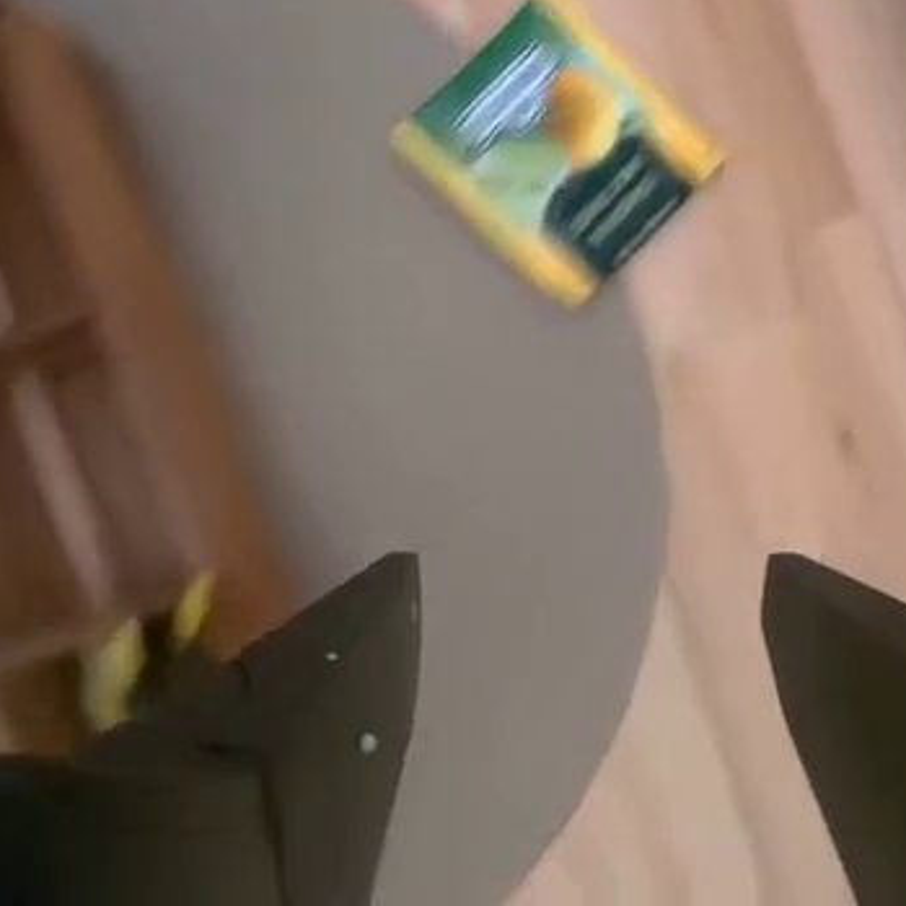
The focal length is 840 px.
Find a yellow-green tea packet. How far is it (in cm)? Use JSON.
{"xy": [550, 143], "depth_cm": 24.6}
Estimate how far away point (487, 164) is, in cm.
24.7
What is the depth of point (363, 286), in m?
0.255
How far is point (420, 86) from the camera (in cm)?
25.2
